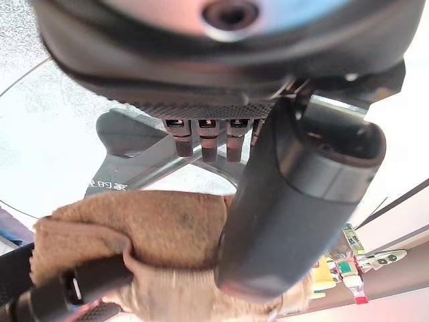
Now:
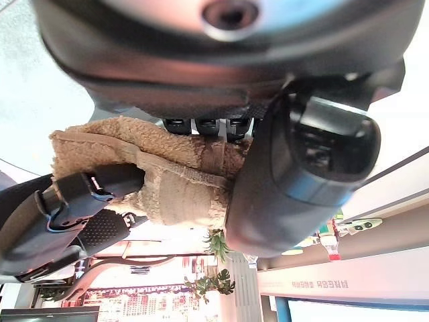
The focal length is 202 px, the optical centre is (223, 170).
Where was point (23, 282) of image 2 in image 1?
out of view
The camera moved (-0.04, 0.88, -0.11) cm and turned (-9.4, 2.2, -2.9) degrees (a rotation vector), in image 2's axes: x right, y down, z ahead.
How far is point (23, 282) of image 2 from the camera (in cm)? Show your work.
Same point in image 1: out of view, so can't triangulate
Depth: about 16.9 cm
